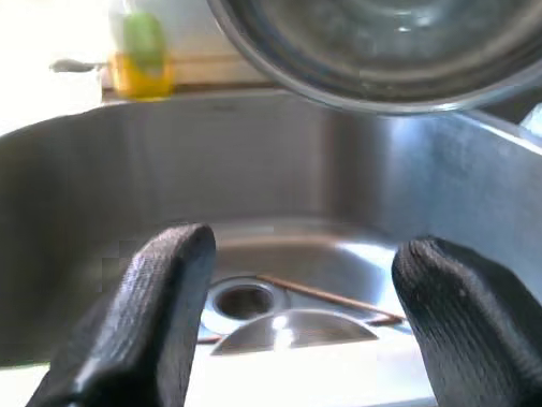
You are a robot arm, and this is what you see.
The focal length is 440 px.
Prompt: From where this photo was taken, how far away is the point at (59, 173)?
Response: About 460 mm.

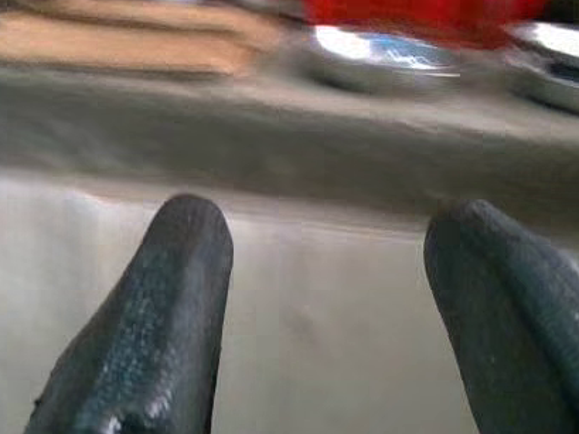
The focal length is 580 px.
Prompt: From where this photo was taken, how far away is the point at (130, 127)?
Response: About 447 mm.

